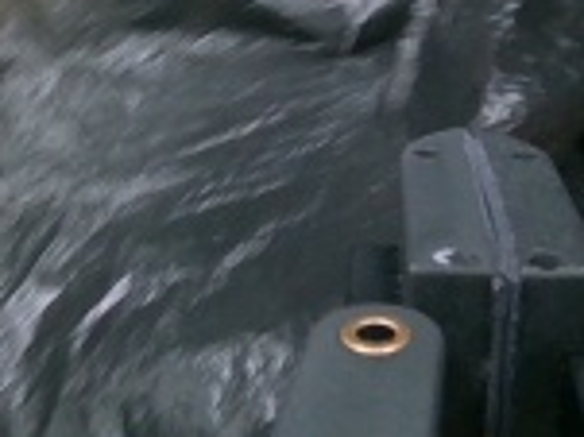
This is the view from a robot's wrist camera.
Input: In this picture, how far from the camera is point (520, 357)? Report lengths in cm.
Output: Approximately 8.0 centimetres
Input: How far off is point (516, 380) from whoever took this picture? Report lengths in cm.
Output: Approximately 8.1 centimetres
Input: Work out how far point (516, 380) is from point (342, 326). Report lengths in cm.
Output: Approximately 1.9 centimetres
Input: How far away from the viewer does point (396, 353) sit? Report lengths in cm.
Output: Approximately 7.1 centimetres
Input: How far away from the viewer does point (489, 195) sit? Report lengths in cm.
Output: Approximately 9.3 centimetres
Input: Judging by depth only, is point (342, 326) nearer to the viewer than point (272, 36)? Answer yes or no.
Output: Yes
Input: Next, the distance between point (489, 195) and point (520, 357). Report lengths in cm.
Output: Approximately 2.0 centimetres
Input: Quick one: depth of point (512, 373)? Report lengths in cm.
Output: Approximately 8.1 centimetres
